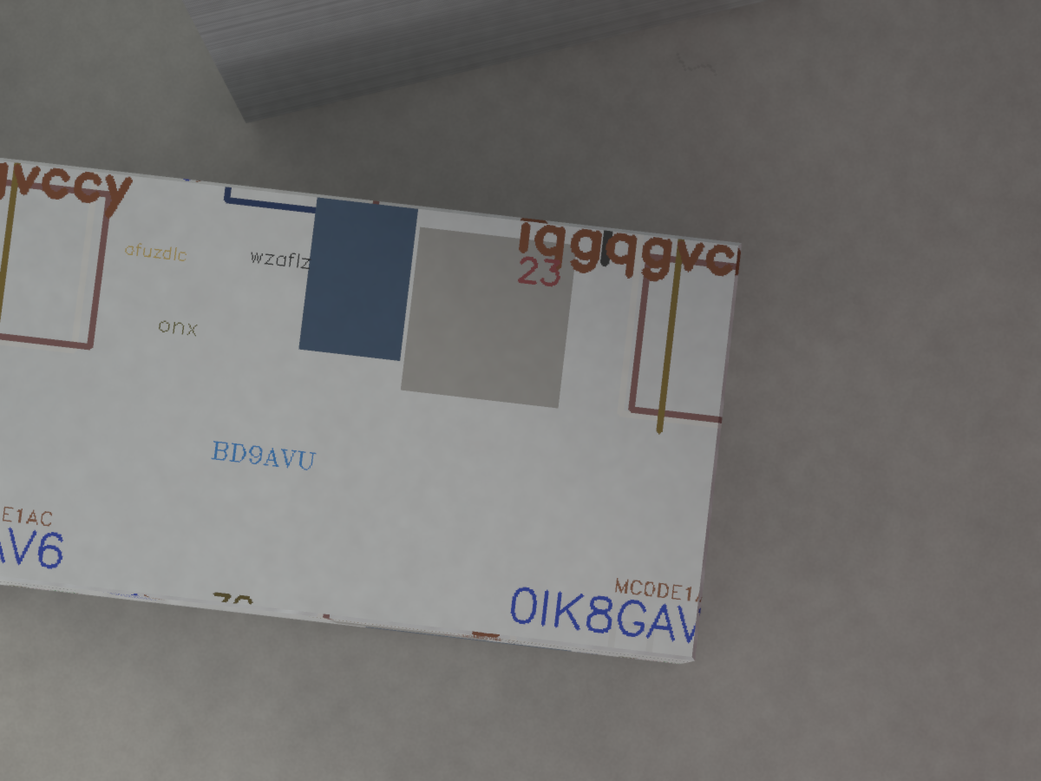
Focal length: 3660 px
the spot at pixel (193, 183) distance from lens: 82.5 centimeters
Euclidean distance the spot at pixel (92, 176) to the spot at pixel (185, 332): 4.1 centimeters
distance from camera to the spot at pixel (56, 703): 90.7 centimeters
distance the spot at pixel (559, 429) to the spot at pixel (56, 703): 16.6 centimeters
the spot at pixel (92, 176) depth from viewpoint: 82.6 centimeters
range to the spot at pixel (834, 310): 91.4 centimeters
